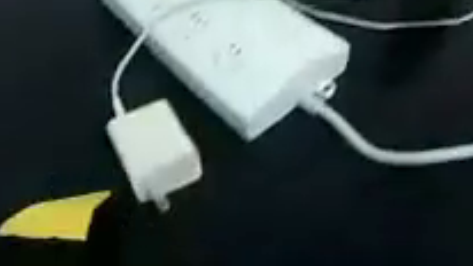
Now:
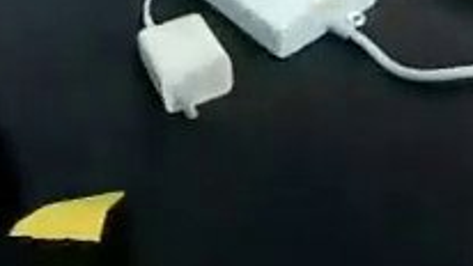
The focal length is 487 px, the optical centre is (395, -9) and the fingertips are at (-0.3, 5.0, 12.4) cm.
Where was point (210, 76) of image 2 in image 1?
[178, 168]
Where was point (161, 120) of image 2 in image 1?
[131, 205]
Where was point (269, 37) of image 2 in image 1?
[237, 120]
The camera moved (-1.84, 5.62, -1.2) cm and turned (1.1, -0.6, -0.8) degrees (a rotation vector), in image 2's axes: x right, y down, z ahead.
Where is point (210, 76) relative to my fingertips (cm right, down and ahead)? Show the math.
In image 1: (178, 168)
Lens distortion: too large to triangulate
Depth by eye ~ 25.5 cm
Right of the camera ~ -10.4 cm
Down from the camera ~ 4.8 cm
From the fingertips = (right, down, depth) - fingertips = (-10.4, 4.8, 25.5) - (-0.3, 5.0, 12.4) = (-10.1, -0.2, 13.1) cm
Would closing now pinch that exact spot? no
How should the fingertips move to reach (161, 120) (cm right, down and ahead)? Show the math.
In image 1: (131, 205)
Lens distortion: too large to triangulate
Depth by eye ~ 24.2 cm
Right of the camera ~ -13.0 cm
Down from the camera ~ 7.2 cm
From the fingertips = (right, down, depth) - fingertips = (-13.0, 7.2, 24.2) - (-0.3, 5.0, 12.4) = (-12.7, 2.2, 11.8) cm
Would closing now pinch that exact spot? no
